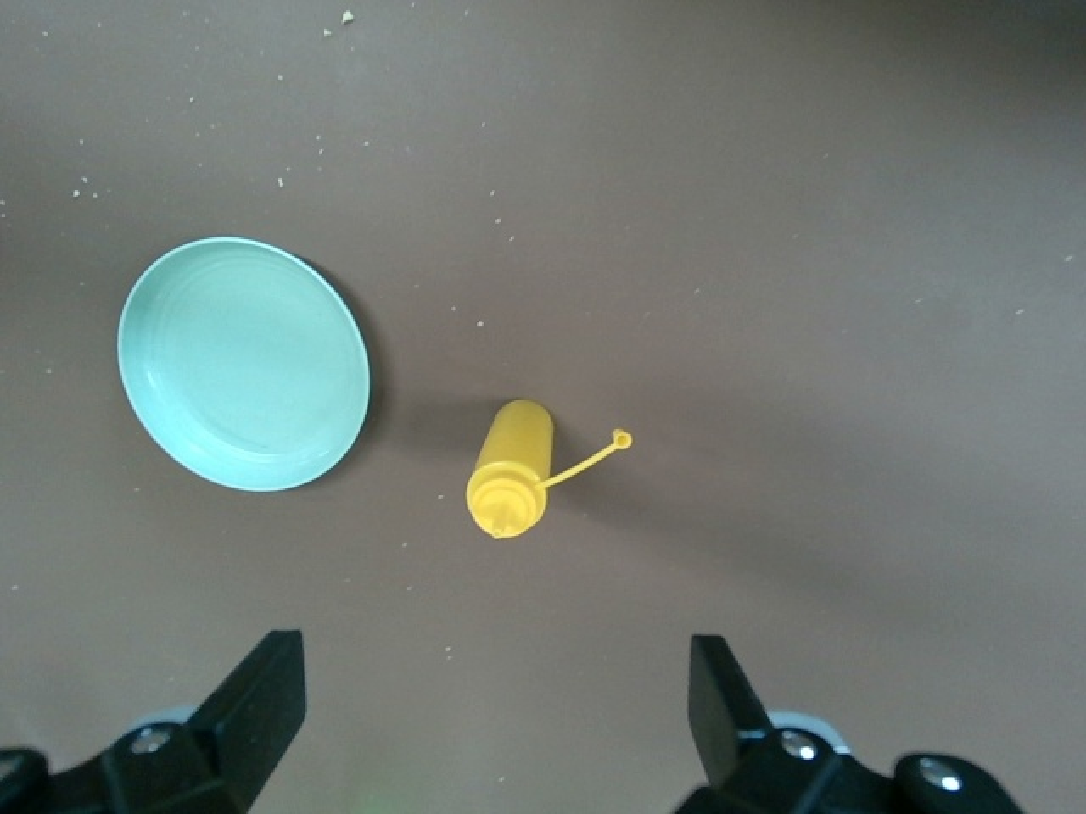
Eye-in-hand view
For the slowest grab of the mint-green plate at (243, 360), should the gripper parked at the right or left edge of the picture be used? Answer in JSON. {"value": "right"}
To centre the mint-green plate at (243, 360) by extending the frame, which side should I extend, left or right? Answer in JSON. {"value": "left"}
